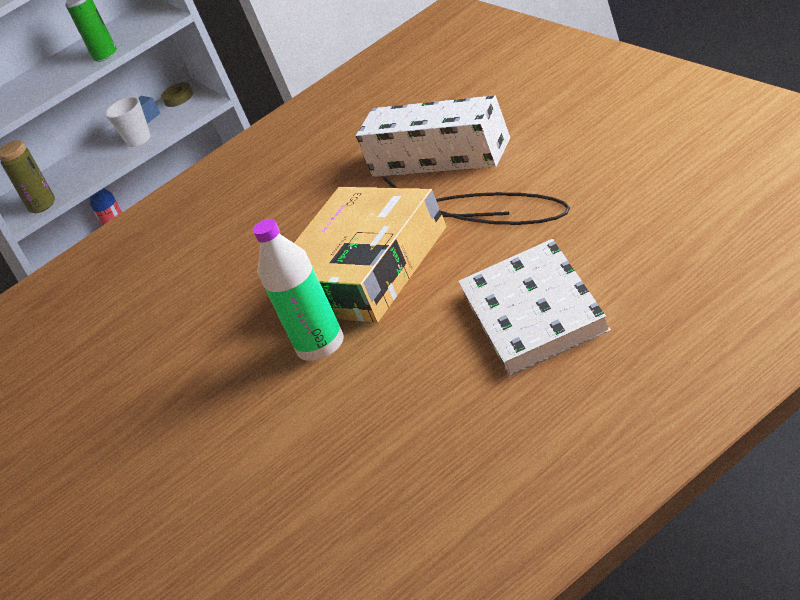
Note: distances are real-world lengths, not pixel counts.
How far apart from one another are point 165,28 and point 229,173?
0.832 m

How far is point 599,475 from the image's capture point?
171.7 centimetres

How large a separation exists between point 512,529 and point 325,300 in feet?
1.528

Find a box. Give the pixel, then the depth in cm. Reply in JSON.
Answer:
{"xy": [370, 246], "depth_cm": 209.6}

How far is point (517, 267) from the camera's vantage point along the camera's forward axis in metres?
2.025

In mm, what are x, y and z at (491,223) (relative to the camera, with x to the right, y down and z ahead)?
(123, -103, 2160)

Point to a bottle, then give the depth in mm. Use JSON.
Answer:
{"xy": [296, 294], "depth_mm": 1994}

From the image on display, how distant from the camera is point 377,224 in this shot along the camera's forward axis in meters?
2.133

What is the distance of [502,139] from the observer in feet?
7.530

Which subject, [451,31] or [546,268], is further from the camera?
[451,31]

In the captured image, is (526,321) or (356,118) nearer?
(526,321)

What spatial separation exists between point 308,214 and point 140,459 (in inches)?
19.73

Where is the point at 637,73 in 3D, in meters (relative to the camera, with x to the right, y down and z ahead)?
(0.347, -0.331, 2.344)

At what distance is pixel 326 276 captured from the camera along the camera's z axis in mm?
2075

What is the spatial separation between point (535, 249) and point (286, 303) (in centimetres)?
32.4

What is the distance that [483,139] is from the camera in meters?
2.247

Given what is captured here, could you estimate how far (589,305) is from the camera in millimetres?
1915

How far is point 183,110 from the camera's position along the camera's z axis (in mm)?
3413

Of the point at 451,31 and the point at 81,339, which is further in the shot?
the point at 451,31
